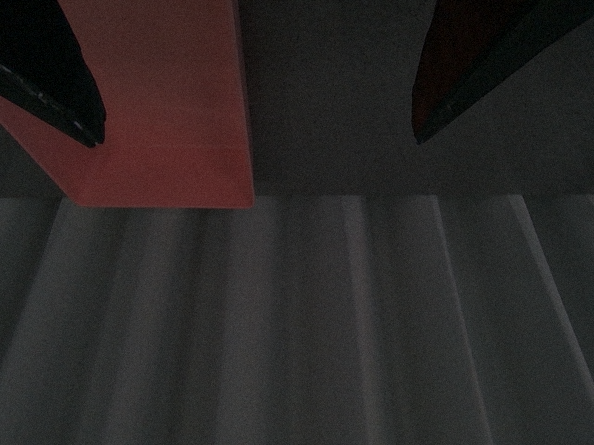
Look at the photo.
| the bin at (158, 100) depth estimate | 0.472m |
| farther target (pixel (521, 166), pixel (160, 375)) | Pixel (521, 166) |
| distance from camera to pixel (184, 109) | 0.487m |
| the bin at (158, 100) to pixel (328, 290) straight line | 0.377m |
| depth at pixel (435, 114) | 0.084m |
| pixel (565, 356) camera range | 0.532m |
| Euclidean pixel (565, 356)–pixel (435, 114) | 0.617m |
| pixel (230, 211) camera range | 0.679m |
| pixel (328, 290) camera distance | 0.603m |
